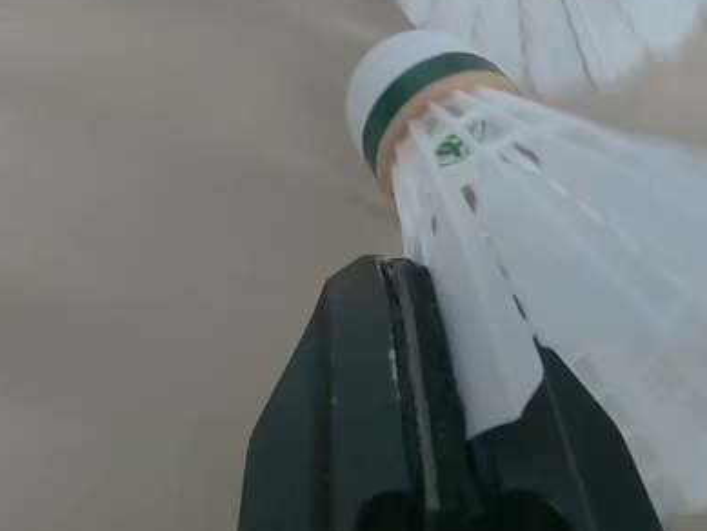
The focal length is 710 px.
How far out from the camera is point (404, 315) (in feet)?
0.236

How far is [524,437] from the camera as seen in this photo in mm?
63

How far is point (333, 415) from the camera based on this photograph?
0.063m

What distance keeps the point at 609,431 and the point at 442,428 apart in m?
0.016

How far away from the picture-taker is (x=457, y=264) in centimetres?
8.1

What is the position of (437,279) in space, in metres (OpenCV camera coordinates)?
(0.010, 0.001, 0.081)

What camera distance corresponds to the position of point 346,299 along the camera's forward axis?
0.245 feet

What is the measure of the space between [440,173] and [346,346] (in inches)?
1.44

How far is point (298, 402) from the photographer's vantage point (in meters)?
0.067

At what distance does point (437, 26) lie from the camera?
5.56 inches

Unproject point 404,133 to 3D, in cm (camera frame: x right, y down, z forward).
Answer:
(0.8, -2.0, 10.6)

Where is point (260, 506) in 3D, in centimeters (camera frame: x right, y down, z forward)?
(-0.8, 2.0, 6.0)

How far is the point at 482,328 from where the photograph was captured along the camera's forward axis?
7.2 centimetres

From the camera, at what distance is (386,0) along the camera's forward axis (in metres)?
0.146
